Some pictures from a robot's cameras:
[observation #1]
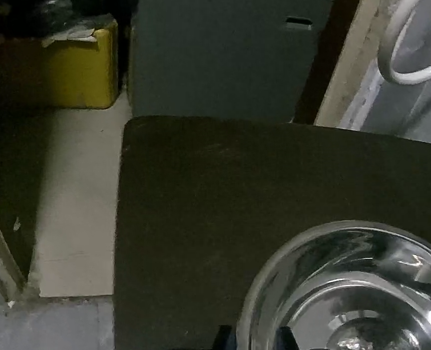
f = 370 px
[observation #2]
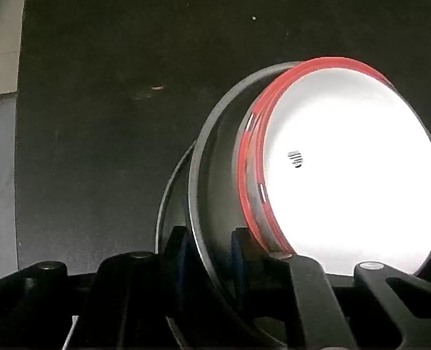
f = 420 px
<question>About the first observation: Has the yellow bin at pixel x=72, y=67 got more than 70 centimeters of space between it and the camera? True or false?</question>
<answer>True</answer>
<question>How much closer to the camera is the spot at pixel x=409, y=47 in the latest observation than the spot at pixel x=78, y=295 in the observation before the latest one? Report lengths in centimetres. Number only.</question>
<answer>65.4</answer>
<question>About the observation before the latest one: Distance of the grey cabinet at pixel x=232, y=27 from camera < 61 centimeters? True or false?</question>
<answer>False</answer>
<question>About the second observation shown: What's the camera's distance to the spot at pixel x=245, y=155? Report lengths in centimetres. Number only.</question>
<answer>13.0</answer>
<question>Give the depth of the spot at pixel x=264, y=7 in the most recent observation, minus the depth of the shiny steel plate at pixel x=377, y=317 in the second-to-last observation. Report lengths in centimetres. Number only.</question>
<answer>10.8</answer>
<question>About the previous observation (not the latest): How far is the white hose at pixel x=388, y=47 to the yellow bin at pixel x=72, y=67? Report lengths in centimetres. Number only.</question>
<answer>124.0</answer>
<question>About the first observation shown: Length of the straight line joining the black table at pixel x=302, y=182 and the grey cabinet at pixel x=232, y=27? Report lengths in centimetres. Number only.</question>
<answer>73.2</answer>
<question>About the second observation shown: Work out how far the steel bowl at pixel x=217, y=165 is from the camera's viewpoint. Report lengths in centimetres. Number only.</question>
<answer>14.3</answer>
